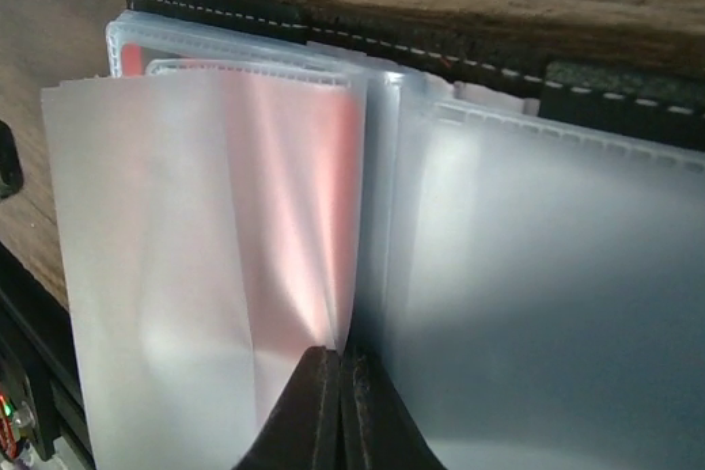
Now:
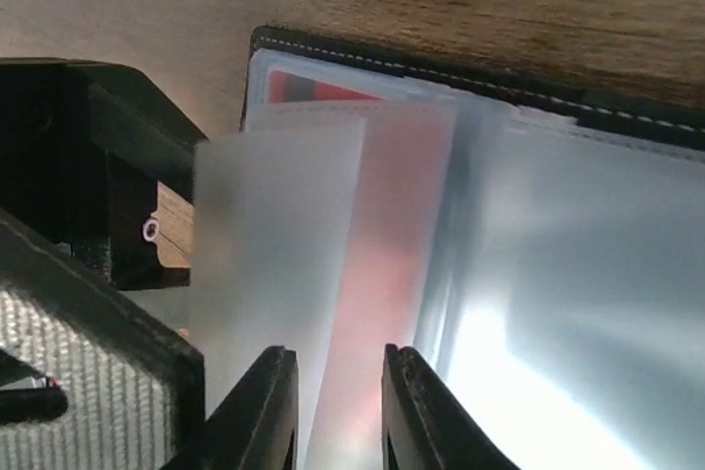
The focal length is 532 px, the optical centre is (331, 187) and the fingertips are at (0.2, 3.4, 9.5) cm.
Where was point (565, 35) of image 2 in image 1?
[509, 4]
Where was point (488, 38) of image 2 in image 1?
[405, 9]
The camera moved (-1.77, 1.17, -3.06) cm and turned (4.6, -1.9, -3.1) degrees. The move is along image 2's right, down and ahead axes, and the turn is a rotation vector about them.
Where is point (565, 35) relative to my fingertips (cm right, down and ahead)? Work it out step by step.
In image 1: (509, 4)
Lens distortion: small
Corrected for the turn = (509, 4) rotated by (-4.6, 1.9, 3.1) degrees = (533, 59)
Parallax in x = 533 - 565 = -32 px
Pixels from centre = 533 - 331 = 202 px
Depth = (focal length * move right - pixels from centre * move ahead) / parallax = (532 * (-1.77) - 202 * (-3.06)) / (-32) = (-941.64 - (-618.12)) / (-32) = -323.52 / (-32) = 10.1 cm
Right of the camera = (x - centre x) * depth / focal length = (565 - 331) * 10.1 / 532 = 4.4 cm
Down from the camera = (y - centre y) * depth / focal length = (35 - 187) * 10.1 / 532 = -2.9 cm
From the fingertips = (right, down, depth) - fingertips = (4.4, -2.9, 10.1) - (0.2, 3.4, 9.5) = (4.2, -6.3, 0.6) cm
Between the fingers? no
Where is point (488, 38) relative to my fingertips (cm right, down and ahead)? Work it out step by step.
In image 1: (405, 9)
Lens distortion: small
Corrected for the turn = (405, 9) rotated by (-4.6, 1.9, 3.1) degrees = (429, 59)
Parallax in x = 429 - 488 = -59 px
Pixels from centre = 429 - 331 = 98 px
Depth = (focal length * move right - pixels from centre * move ahead) / parallax = (532 * (-1.77) - 98 * (-3.06)) / (-59) = (-941.64 - (-299.88)) / (-59) = -641.76 / (-59) = 10.9 cm
Right of the camera = (x - centre x) * depth / focal length = (488 - 331) * 10.9 / 532 = 3.2 cm
Down from the camera = (y - centre y) * depth / focal length = (38 - 187) * 10.9 / 532 = -3.1 cm
From the fingertips = (right, down, depth) - fingertips = (3.2, -3.1, 10.9) - (0.2, 3.4, 9.5) = (3.0, -6.5, 1.4) cm
Between the fingers? no
